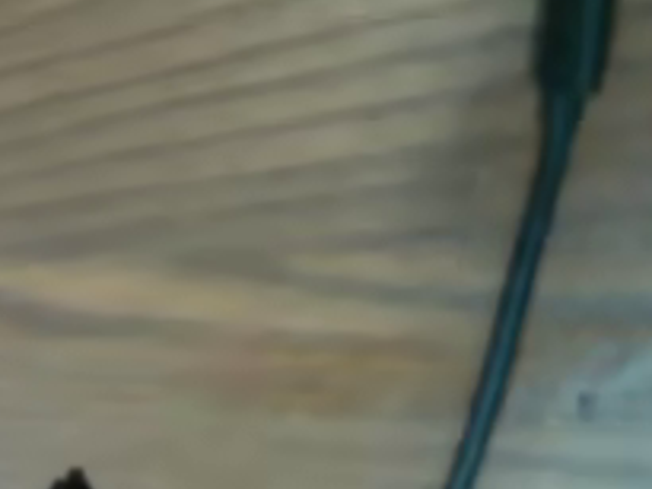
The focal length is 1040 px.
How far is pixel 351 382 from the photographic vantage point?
0.191 meters

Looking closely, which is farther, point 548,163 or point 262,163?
point 262,163

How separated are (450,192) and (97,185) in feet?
0.230

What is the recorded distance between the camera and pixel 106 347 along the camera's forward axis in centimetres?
21.4

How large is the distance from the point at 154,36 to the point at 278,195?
0.035m

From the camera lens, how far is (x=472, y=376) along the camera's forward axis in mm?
180

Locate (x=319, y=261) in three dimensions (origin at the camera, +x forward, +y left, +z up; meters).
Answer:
(0.186, 0.000, -0.003)

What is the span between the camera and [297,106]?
0.177 metres

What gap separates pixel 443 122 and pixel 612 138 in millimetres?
28

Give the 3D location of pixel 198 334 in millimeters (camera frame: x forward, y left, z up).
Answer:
(203, 23, -17)

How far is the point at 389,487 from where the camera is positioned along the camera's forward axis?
19.6 centimetres

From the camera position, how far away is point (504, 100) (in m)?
0.160

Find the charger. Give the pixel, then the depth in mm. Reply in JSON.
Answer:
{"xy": [497, 350], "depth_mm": 176}

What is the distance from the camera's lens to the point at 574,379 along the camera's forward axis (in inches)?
6.77

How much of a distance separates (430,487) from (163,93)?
0.086m

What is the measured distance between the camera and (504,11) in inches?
6.12
